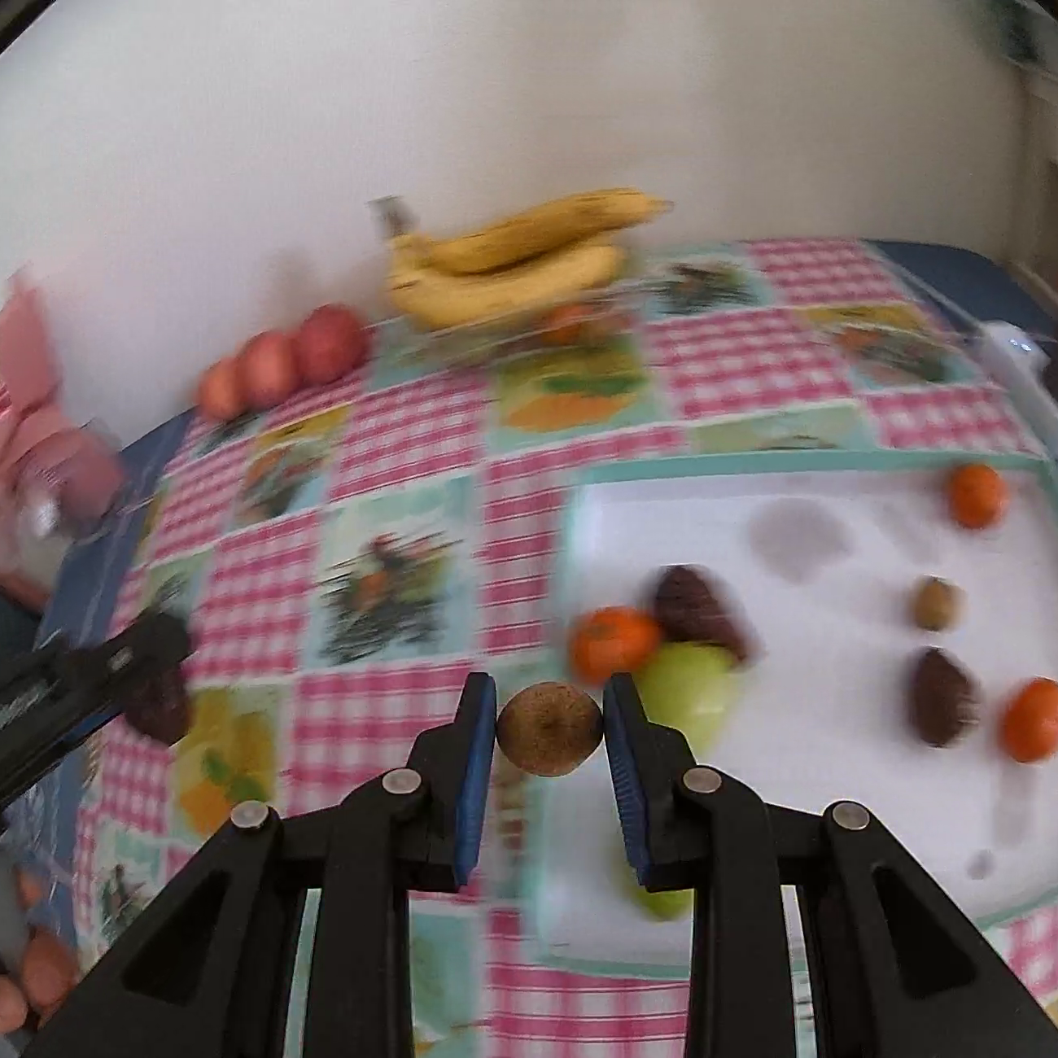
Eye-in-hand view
Pushing it away from the image centre, which direction does the white tray located at (815, 732) go: left or right? -> Right
In a depth visualization where nearer surfaces are drawn brighter, which would appear brighter, the green fruit located at (684, 684) or the small round brown fruit located at (548, 729)? -> The small round brown fruit
